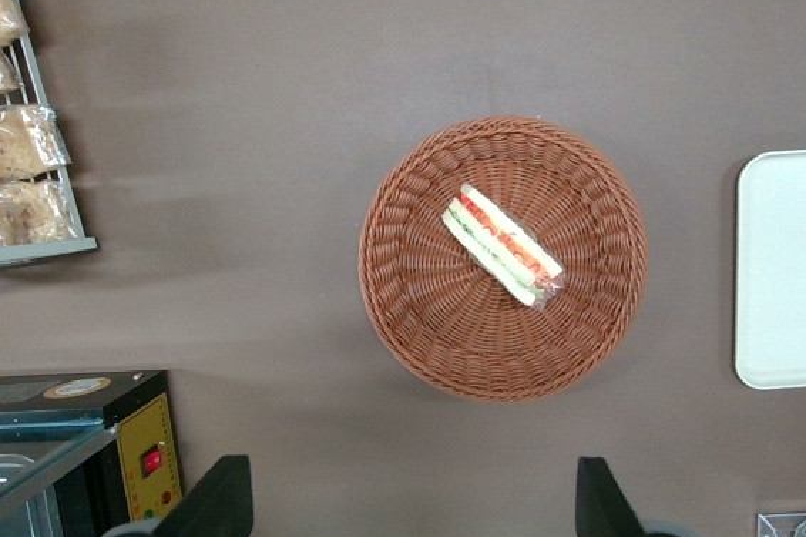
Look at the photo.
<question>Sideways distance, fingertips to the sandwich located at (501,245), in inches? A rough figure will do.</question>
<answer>right: 2</answer>
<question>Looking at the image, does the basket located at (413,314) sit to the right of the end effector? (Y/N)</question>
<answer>N</answer>
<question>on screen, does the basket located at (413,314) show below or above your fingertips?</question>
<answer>above</answer>
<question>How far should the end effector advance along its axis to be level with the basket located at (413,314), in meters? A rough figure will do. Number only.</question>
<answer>0.45</answer>
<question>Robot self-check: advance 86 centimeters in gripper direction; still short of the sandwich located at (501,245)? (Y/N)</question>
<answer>N</answer>
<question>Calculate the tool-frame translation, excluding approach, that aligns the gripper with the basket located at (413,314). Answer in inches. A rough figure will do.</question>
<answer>left: 1 / down: 2</answer>
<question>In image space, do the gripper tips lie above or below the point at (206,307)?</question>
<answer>below</answer>
